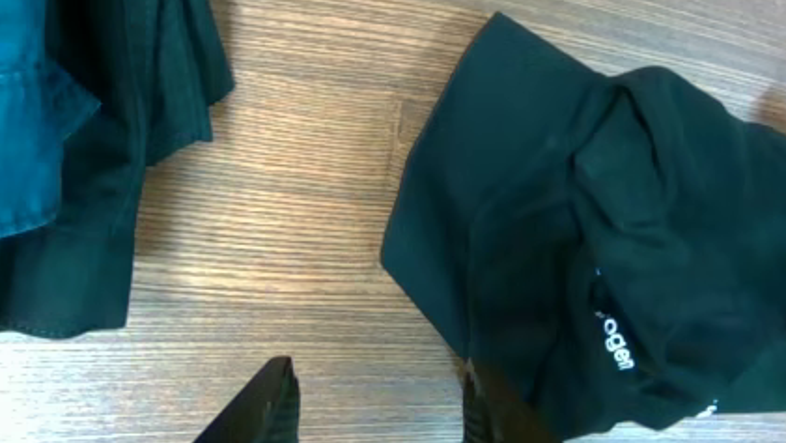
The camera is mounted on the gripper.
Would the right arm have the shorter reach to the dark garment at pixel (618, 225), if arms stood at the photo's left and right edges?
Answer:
Yes
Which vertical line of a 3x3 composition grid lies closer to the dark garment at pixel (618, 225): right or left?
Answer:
Right
